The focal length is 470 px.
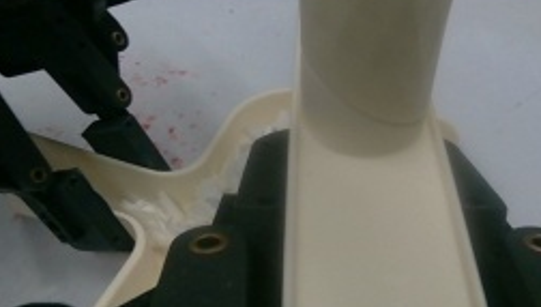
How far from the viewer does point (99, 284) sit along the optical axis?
18.3 centimetres

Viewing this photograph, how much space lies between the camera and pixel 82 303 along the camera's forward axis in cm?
17.7

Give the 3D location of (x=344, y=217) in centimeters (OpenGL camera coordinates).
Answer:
(1.3, -1.1, -7.9)

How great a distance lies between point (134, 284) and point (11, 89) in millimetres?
187

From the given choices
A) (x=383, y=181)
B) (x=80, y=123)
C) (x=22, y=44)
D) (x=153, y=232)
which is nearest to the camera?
(x=383, y=181)

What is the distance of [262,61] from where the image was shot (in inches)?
11.46

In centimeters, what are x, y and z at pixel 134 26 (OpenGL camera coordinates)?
(-9.5, 8.9, -33.9)

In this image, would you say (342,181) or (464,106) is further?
(464,106)

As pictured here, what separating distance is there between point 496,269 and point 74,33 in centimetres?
15.7

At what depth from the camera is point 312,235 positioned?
3.05 inches

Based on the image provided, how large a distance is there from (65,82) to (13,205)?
2.72 inches

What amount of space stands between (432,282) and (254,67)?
0.231 m

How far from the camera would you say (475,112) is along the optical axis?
9.26 inches

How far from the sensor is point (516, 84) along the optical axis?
0.818ft

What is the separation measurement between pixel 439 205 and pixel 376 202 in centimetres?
1.1

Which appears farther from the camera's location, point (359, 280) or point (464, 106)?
point (464, 106)

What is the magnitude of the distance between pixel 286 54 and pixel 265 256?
22.9 centimetres

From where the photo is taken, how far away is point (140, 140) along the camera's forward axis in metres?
0.193

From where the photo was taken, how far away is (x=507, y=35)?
0.289m

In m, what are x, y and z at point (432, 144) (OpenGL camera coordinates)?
(0.032, 0.002, -0.091)

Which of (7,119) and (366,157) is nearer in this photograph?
(366,157)

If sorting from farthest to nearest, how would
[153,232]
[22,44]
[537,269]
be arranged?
[153,232] → [22,44] → [537,269]

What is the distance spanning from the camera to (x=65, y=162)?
187mm
